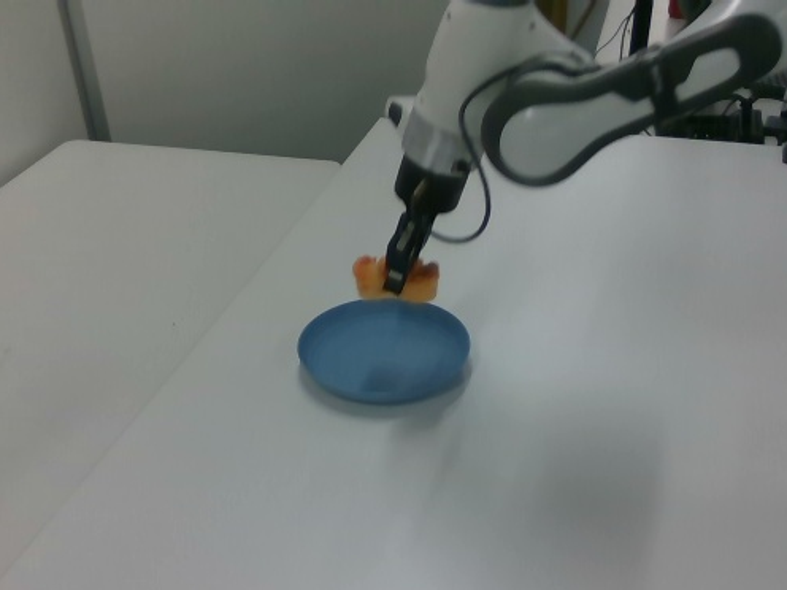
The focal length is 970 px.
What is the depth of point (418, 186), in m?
1.038
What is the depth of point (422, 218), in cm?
106.3
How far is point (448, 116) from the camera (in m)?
0.975
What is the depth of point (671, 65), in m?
0.824
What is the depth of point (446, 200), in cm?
104.7
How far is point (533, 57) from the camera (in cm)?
93.7
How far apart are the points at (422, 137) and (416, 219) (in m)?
0.097
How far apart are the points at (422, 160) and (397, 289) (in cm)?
18.2
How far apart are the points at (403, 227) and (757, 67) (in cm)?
38.7
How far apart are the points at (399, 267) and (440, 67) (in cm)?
23.6
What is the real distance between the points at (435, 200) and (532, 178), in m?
0.161
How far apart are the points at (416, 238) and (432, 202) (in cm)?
5.3
